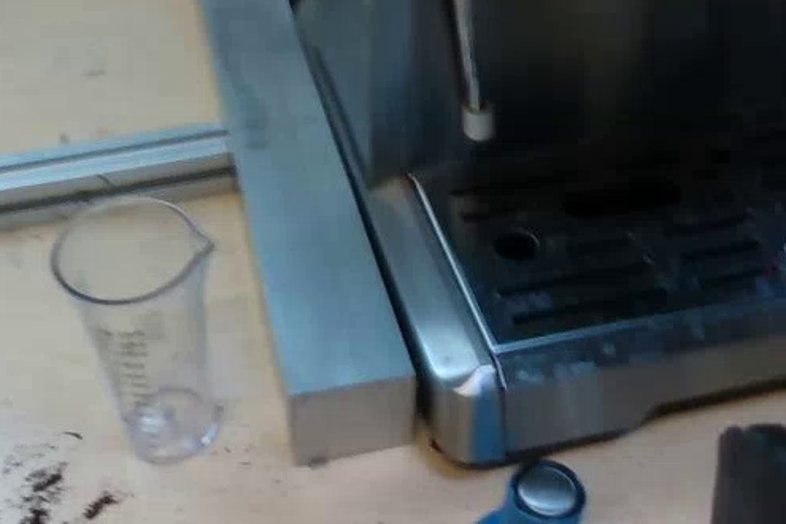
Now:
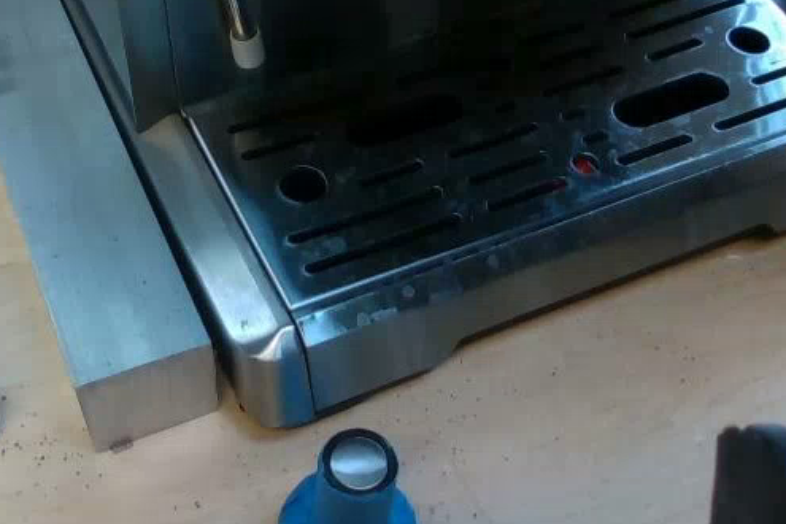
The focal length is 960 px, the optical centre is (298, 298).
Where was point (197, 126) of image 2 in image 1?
[422, 187]
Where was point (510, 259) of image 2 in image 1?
[716, 331]
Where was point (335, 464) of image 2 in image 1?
[524, 489]
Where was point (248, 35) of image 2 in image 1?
[483, 110]
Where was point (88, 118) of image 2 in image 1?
[325, 174]
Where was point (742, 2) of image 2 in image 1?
out of view
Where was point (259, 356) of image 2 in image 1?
[458, 390]
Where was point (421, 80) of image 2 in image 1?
[638, 164]
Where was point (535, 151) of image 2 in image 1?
[749, 237]
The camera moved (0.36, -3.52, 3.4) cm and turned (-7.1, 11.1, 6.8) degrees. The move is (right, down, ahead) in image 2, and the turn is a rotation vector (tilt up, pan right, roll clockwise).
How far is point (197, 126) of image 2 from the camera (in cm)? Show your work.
In image 1: (422, 187)
Lens distortion: small
Without the rotation = (422, 187) rotated by (7.1, -11.1, -6.8) degrees = (215, 62)
Disparity in y = 62 - 126 = -64 px
Pixels from centre = 62 - 298 = -236 px
Depth = (focal length · move down - pixels from centre · move ahead) / disparity = (960 · (-3.52) - (-236) · 3.4) / (-64) = (-3379.2 - (-802.4)) / (-64) = -2576.8 / (-64) = 40.3 cm
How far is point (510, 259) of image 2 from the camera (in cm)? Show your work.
In image 1: (716, 331)
Lens distortion: small
Without the rotation = (716, 331) rotated by (7.1, -11.1, -6.8) degrees = (506, 177)
Disparity in y = 177 - 259 = -82 px
Pixels from centre = 177 - 298 = -121 px
Depth = (focal length · move down - pixels from centre · move ahead) / disparity = (960 · (-3.52) - (-121) · 3.4) / (-82) = (-3379.2 - (-411.4)) / (-82) = -2967.8 / (-82) = 36.2 cm
